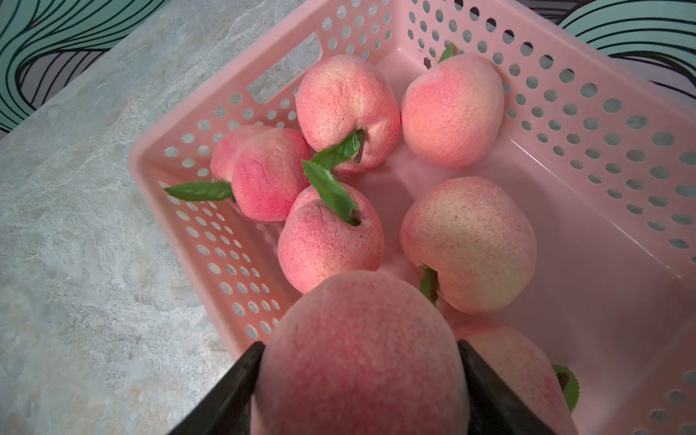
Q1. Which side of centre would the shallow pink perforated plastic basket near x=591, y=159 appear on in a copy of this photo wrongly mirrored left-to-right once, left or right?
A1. left

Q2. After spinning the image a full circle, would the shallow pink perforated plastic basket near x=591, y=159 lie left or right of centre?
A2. right

